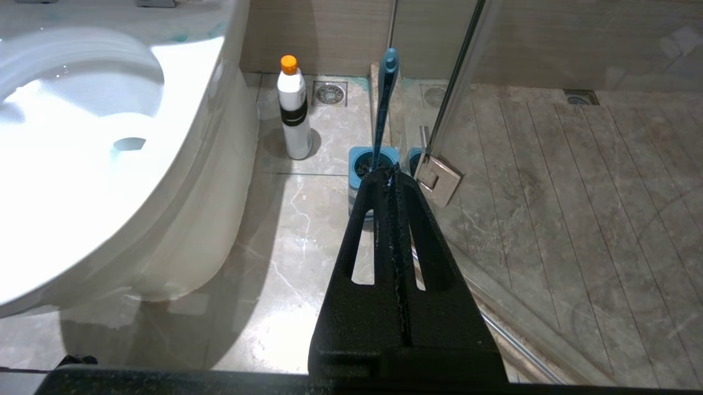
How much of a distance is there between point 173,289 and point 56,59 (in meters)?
0.409

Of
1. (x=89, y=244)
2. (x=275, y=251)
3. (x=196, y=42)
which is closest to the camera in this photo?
(x=89, y=244)

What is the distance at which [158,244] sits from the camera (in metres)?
0.469

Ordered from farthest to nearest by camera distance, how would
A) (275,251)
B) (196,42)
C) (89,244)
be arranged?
(275,251) → (196,42) → (89,244)

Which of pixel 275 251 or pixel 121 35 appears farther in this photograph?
pixel 275 251

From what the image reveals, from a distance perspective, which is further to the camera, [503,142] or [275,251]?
[275,251]

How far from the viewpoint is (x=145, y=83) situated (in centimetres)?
59.2

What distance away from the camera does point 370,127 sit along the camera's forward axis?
910 mm

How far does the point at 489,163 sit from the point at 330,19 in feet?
2.014

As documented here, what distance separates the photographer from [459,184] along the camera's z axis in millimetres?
479

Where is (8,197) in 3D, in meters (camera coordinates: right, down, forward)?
(-0.488, 0.003, 0.493)

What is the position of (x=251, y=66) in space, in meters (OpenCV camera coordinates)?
(-0.275, -0.352, 0.958)

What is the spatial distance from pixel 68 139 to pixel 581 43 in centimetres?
72.1

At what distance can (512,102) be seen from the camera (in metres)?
0.350

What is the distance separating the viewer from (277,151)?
0.853m

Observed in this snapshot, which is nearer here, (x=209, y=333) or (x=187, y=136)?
(x=187, y=136)

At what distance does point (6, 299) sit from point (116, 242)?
9.1 cm

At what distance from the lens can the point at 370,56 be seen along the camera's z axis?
935mm

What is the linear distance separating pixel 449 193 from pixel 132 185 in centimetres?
39.3

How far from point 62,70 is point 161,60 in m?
0.219

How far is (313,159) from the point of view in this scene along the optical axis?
84.9 cm

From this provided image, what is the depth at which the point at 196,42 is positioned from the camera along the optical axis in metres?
0.481

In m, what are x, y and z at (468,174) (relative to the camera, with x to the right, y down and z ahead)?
(0.150, -0.027, 0.457)
